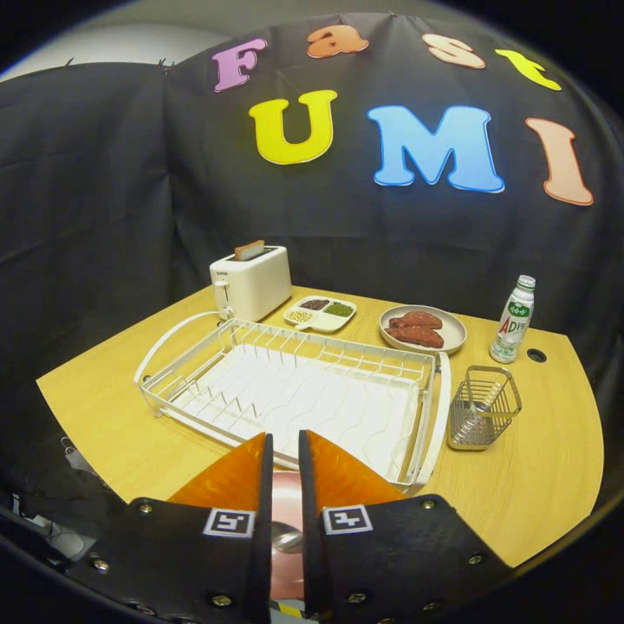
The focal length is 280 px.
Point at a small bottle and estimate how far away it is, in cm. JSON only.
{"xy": [512, 318], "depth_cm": 40.6}
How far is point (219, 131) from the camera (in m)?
0.77
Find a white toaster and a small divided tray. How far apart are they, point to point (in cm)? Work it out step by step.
White toaster: pixel (250, 281), depth ≈ 63.7 cm
Small divided tray: pixel (319, 314), depth ≈ 69.3 cm
Offset across the image ≈ 18.4 cm
Depth offset = 69.3 − 63.7 = 5.6 cm
Total distance = √(offset across the image² + depth offset²) = √(18.4² + 5.6²) = 19.2 cm
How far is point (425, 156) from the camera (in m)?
0.55
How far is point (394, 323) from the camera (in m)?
0.61
